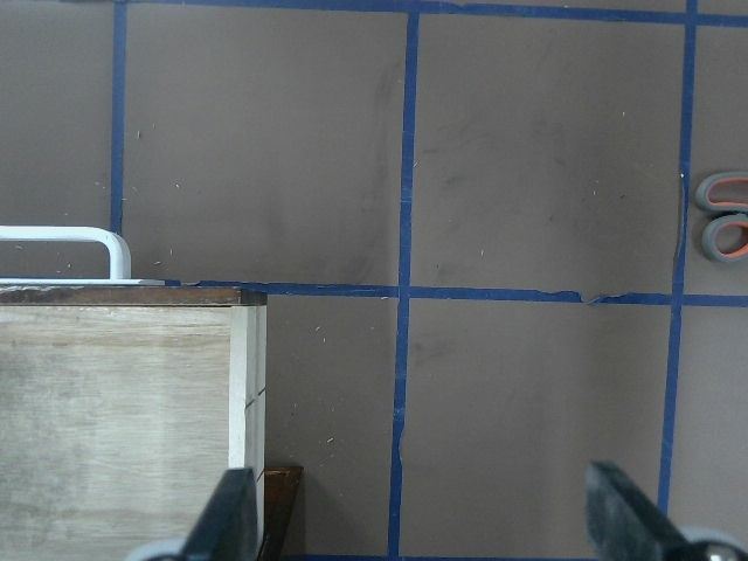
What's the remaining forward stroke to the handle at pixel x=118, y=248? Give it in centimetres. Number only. 15.6
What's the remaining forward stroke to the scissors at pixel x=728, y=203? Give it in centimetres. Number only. 31.5
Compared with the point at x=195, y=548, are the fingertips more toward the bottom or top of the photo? top
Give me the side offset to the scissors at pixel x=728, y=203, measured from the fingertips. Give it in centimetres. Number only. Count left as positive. -28.5
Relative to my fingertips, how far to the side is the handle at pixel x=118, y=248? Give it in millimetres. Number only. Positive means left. 161
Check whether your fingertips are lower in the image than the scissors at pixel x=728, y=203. yes
